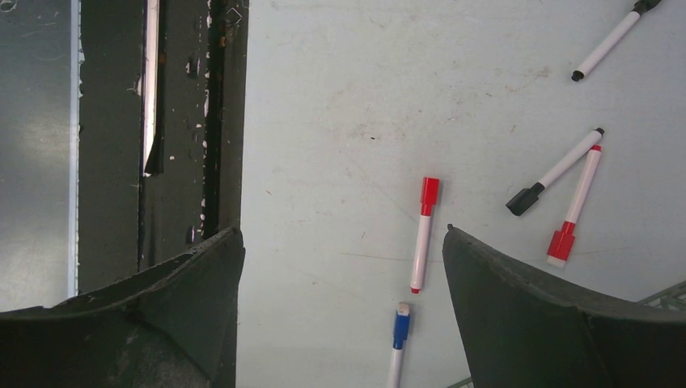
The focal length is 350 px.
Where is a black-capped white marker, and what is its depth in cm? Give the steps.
Position in the image: (525, 198)
Edges: (511, 211), (601, 128)
Size in the image = √((601 - 511)² + (211 - 128)²) = 122 px
Real size ≈ 10.6 cm
Distance = focal length × real size / size in the image = 350 × 10.6 / 122 = 30.4 cm
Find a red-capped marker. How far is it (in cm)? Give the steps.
Position in the image: (429, 190)
Edges: (414, 292), (432, 178)
Size in the image = √((432 - 414)² + (292 - 178)²) = 115 px
Real size ≈ 10.3 cm
Distance = focal length × real size / size in the image = 350 × 10.3 / 115 = 31.3 cm
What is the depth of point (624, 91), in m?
0.30
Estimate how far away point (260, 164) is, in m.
0.32
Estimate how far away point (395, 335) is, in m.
0.31
